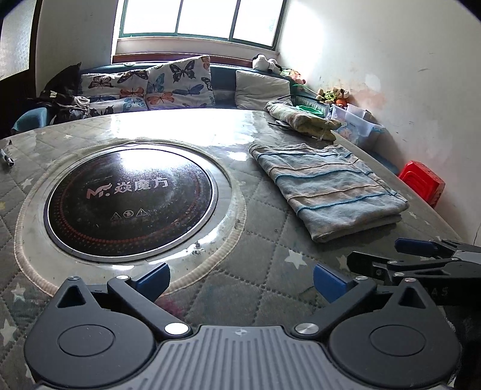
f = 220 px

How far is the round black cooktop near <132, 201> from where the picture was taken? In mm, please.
Around 239 millimeters.
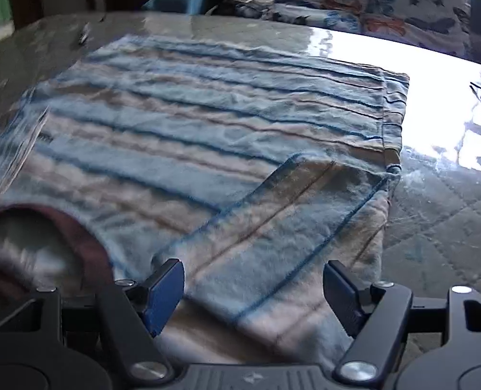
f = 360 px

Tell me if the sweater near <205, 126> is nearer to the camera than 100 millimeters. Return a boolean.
False
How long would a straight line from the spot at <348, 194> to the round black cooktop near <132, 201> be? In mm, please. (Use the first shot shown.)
Approximately 286 millimeters.
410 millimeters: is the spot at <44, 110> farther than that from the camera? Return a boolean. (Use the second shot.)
False
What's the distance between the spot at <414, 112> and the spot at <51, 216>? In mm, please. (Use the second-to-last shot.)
About 1996 millimeters apart.
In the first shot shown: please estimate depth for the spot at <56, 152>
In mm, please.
Close to 291 millimeters.
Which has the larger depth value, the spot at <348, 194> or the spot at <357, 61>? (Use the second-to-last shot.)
My answer is the spot at <357, 61>.
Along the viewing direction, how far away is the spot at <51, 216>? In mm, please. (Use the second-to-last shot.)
I'd estimate 191 millimeters.
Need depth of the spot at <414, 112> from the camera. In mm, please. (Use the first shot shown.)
The spot at <414, 112> sits about 1197 millimeters away.
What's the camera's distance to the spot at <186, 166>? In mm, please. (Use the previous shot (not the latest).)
I'd estimate 318 millimeters.
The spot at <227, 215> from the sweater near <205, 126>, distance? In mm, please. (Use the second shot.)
I'd say 123 millimeters.
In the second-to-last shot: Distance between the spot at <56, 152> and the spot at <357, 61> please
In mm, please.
Best guess: 2269 millimeters.
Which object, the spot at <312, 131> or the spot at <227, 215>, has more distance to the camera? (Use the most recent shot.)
The spot at <312, 131> is the farther one.
